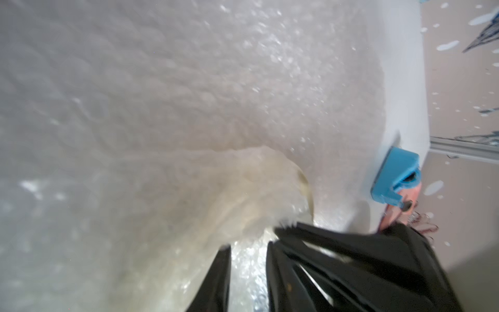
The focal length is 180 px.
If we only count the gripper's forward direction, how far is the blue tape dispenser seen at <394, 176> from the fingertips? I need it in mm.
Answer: 201mm.
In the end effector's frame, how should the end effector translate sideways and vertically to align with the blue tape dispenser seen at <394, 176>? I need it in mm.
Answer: Right 262mm, then down 88mm.
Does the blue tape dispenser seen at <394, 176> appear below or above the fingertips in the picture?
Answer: Above.
